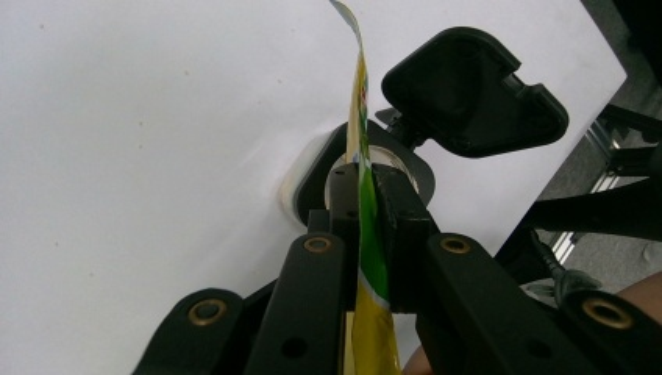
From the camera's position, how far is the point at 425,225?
0.080 m

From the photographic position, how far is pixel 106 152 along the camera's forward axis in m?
0.230

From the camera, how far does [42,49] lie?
21.8cm

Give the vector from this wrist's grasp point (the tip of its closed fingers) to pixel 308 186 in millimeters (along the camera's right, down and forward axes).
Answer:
(-23, -3, 81)

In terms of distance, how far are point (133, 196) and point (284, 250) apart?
11.6cm

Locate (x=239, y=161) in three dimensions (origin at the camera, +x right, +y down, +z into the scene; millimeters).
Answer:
(-69, -20, 257)

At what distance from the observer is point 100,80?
0.228m

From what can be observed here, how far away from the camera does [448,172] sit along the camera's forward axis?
12.31 inches

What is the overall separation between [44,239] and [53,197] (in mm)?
28

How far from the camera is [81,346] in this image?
229mm

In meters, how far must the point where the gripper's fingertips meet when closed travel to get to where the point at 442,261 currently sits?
0.047

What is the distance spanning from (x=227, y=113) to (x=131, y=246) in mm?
116

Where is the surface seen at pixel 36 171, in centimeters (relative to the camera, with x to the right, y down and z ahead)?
(-19.1, -1.1, 21.9)

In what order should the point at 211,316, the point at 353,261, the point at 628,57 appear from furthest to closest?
the point at 628,57 → the point at 353,261 → the point at 211,316

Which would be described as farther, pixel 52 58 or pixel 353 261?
pixel 52 58

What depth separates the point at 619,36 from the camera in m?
1.254

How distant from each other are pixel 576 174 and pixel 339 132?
1.430 m

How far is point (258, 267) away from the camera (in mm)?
264

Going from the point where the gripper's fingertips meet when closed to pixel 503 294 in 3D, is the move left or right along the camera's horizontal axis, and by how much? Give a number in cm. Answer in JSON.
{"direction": "right", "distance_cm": 2.0}

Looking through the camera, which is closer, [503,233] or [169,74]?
[169,74]

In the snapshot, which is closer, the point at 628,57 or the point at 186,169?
the point at 186,169

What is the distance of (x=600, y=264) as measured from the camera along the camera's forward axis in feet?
4.357

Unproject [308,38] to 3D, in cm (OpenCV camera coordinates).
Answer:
(-1.8, -11.9, 26.9)

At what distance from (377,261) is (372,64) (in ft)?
0.771

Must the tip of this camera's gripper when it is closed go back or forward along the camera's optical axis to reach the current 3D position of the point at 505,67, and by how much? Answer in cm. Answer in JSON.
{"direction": "forward", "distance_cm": 2.3}

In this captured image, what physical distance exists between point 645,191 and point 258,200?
1.410 ft

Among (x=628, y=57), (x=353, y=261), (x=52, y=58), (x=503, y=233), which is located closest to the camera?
(x=353, y=261)
